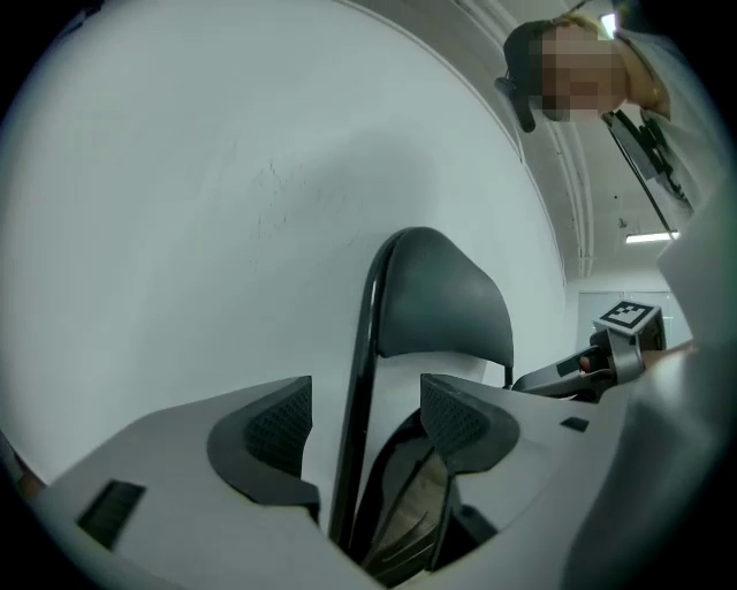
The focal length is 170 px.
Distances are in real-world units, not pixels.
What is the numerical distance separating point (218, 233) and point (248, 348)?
0.12m

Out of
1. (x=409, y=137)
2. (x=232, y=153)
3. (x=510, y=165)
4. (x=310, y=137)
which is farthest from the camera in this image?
(x=510, y=165)

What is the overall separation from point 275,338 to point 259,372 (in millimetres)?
41

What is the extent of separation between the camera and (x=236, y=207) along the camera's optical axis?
0.477 ft

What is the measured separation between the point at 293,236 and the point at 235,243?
0.06 meters

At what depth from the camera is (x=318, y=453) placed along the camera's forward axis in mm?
178

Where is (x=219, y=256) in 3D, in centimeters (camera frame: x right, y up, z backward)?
(-14.7, 3.7, -14.0)

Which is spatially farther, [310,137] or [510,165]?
[510,165]

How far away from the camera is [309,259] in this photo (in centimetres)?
18.5

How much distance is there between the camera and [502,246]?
450mm

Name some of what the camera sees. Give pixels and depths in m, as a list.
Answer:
- backrest (445, 300): 0.181 m

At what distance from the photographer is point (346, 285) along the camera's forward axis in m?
0.21

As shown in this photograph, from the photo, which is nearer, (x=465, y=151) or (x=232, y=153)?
(x=232, y=153)

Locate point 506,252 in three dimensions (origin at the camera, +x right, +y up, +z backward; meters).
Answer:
(0.441, 0.130, -0.463)

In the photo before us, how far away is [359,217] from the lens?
21.6 cm

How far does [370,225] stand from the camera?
0.22m

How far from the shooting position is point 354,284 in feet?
0.69

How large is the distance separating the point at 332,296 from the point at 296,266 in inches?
2.05
